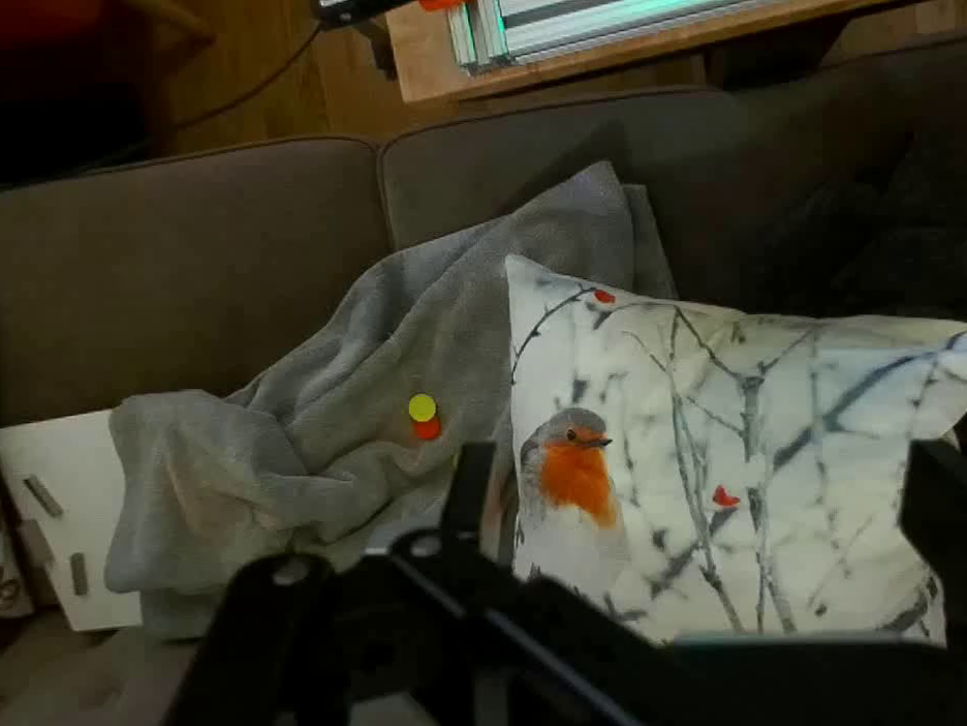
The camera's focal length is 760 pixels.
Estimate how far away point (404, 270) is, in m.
0.866
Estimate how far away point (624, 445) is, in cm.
64.2
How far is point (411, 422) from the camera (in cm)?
88.7
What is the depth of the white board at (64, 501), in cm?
103.5
